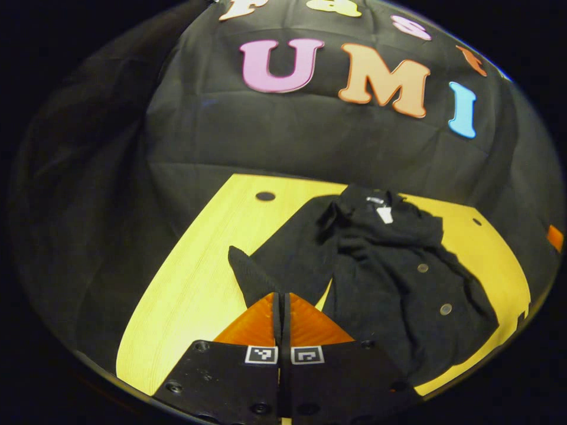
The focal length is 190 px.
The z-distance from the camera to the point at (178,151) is 62.2 centimetres.
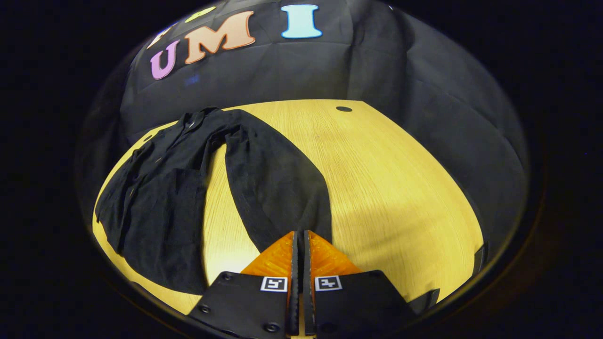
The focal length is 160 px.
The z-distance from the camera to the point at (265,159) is 22.8 centimetres.
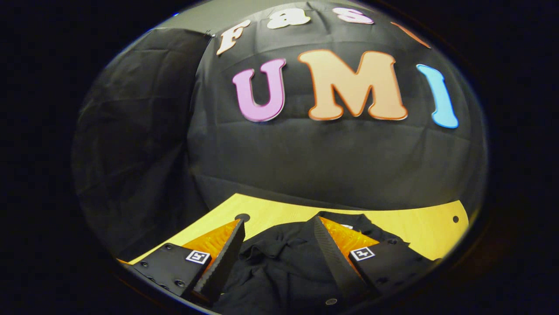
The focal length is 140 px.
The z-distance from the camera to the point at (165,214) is 63.3 centimetres.
